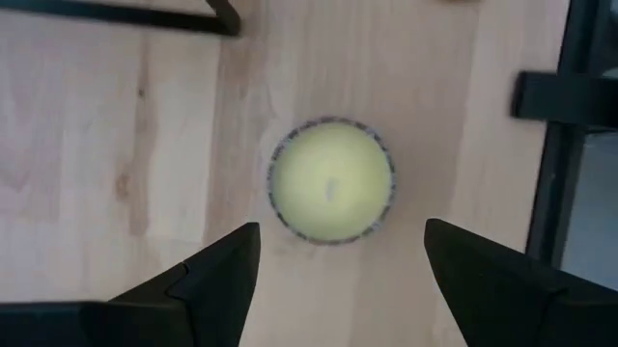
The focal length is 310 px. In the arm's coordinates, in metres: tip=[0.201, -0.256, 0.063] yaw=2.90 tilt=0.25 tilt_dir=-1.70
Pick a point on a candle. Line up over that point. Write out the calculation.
Candle: at (332, 180)
Going straight down, the gripper lands at: (335, 209)
Offset right in the picture ~ -0.001 m
Offset up in the picture ~ 0.014 m
Picture right, in the arm's axes = (cos(yaw), sin(yaw)) = (cos(2.90), sin(2.90)) = (-0.971, 0.239)
Picture up, in the arm's axes = (-sin(yaw), cos(yaw)) = (-0.239, -0.971)
Move = offset right * picture right + offset up * picture up = -0.001 * (-0.971, 0.239) + 0.014 * (-0.239, -0.971) = (-0.002, -0.014) m
Goal = tip + move = (0.201, -0.256) + (-0.002, -0.014) = (0.199, -0.270) m
Distance to move = sqrt((-0.002)**2 + (-0.014)**2) = 0.014 m
Lined up before moving (within 0.02 m)? 0.014 < 0.02, so yes
